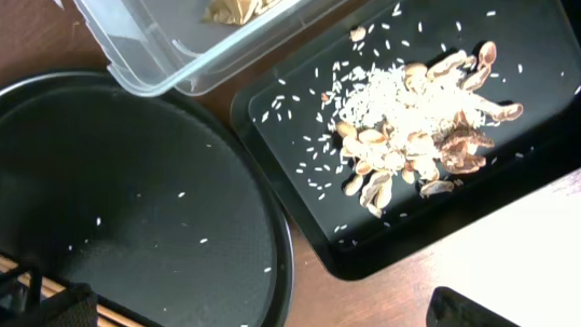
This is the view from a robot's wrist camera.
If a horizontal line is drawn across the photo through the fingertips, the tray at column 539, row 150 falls above it.
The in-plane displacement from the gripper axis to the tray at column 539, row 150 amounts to 23.4 centimeters to the right and 3.1 centimeters down.
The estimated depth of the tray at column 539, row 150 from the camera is 29.1 centimeters.
